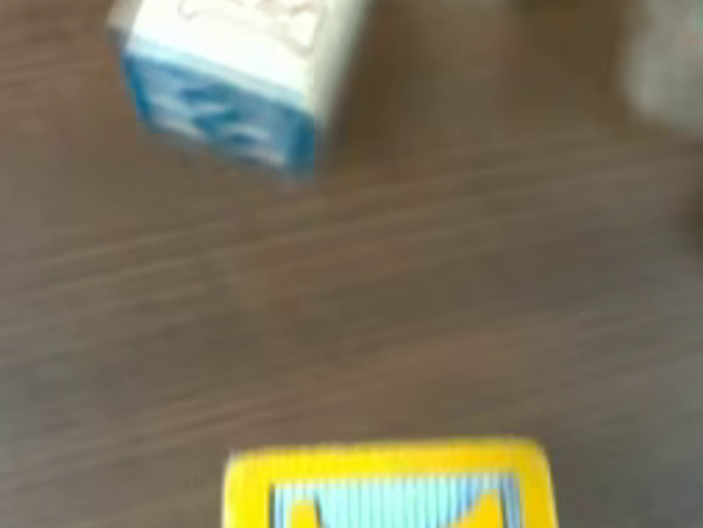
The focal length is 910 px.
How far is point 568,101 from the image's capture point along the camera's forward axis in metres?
0.170

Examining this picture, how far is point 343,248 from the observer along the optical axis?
0.159m

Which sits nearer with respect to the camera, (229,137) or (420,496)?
(420,496)

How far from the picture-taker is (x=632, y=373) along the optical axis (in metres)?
0.159

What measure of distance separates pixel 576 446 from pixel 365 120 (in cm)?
6.9

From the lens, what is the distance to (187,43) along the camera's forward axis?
0.132 m

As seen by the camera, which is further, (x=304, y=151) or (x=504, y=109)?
(x=504, y=109)

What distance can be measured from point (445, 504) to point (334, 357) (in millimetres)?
73

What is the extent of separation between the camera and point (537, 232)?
0.164 metres

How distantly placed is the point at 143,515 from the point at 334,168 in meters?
0.067

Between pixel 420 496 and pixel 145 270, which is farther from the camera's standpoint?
pixel 145 270

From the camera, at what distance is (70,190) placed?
6.15 inches

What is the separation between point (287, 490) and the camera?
0.275 feet

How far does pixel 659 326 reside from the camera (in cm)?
16.2

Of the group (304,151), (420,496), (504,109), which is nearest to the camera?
(420,496)

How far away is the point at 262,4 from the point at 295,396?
2.48 inches

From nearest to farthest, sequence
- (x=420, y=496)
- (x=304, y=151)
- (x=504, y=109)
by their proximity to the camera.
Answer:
(x=420, y=496) < (x=304, y=151) < (x=504, y=109)

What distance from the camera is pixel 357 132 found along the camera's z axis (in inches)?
6.47

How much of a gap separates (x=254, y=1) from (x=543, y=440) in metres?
0.087

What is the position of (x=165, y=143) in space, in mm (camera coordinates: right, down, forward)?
(-32, -21, 160)

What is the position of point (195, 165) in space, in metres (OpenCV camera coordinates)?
(-0.027, -0.017, 0.159)

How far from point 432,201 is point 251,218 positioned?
0.106 feet

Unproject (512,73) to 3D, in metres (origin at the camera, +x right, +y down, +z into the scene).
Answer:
(0.031, -0.036, 0.170)
